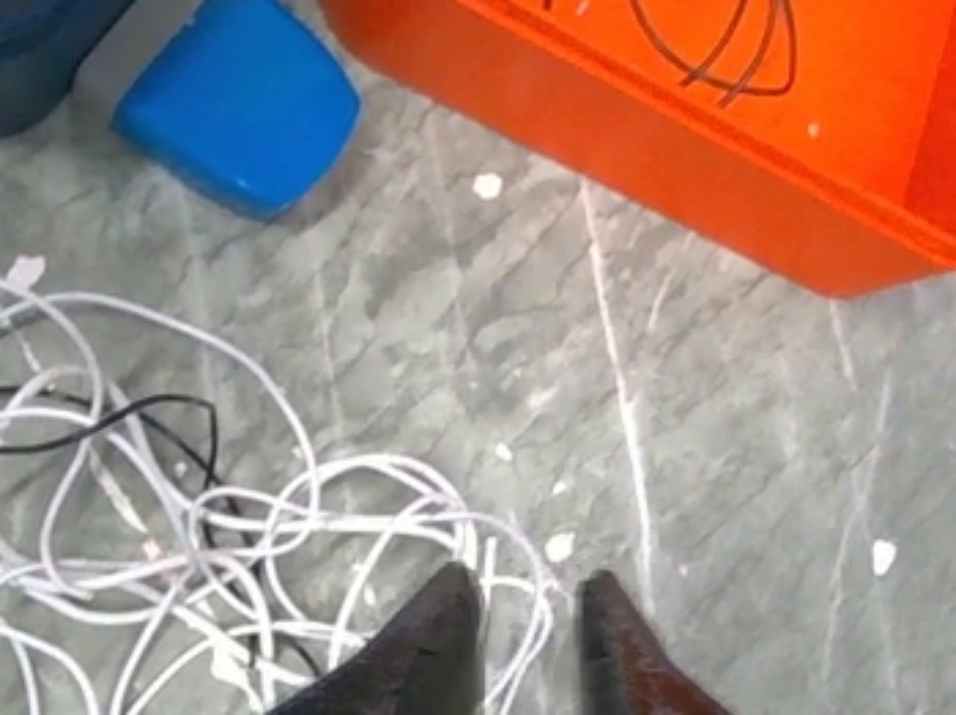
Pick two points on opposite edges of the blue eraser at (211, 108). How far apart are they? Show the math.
True span: about 4.4 cm
Endpoints: (164, 164), (292, 15)
Span in pixels = sqrt((292 - 164)^2 + (164 - 15)^2) = 196 px
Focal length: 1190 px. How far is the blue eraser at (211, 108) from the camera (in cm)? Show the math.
Depth = focal length * true span / span in pixels = 1190 * 4.4 / 196 = 26.7 cm
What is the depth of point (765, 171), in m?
0.281
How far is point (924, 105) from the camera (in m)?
0.366
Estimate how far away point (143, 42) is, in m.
0.247
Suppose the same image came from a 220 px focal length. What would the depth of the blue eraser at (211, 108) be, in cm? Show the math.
Depth = focal length * true span / span in pixels = 220 * 4.4 / 196 = 4.9 cm
